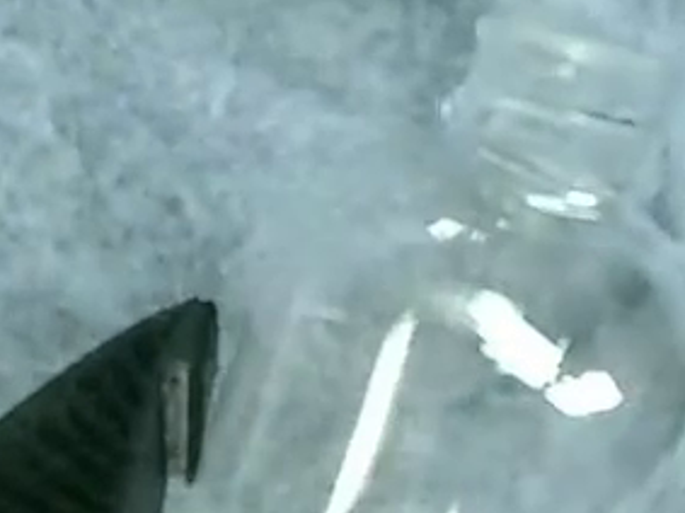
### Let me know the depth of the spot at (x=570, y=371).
Looks like 0.129 meters.

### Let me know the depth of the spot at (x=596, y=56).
Looks like 0.111 meters.

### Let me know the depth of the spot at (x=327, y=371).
Looks like 0.128 meters.

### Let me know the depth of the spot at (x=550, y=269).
Looks like 0.123 meters.

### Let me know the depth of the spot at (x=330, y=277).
Looks like 0.124 meters.

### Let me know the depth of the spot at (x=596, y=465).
Looks like 0.136 meters.

